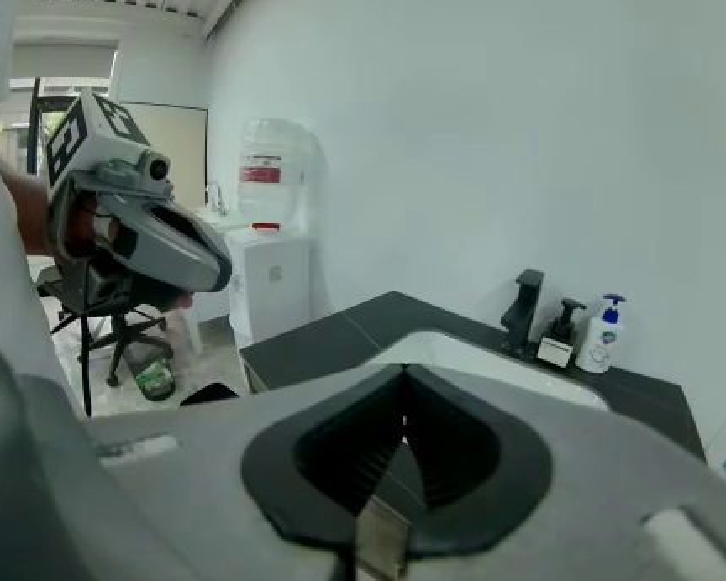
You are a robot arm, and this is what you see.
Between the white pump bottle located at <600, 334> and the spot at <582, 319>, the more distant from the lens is the spot at <582, 319>.
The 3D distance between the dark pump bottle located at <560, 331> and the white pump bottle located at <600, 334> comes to 3 inches.
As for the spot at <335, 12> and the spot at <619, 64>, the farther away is the spot at <335, 12>.
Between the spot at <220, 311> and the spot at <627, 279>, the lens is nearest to the spot at <627, 279>.
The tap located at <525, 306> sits 18 inches from the camera.
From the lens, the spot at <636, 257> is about 13 inches away.
